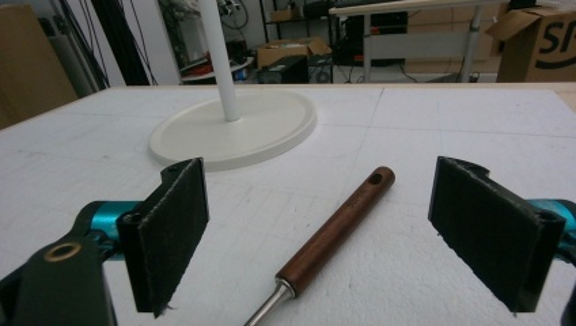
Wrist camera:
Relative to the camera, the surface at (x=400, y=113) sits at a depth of 35cm.
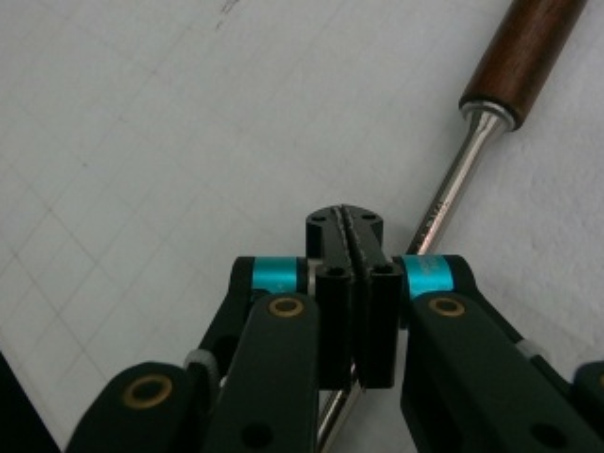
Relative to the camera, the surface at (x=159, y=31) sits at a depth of 18cm.
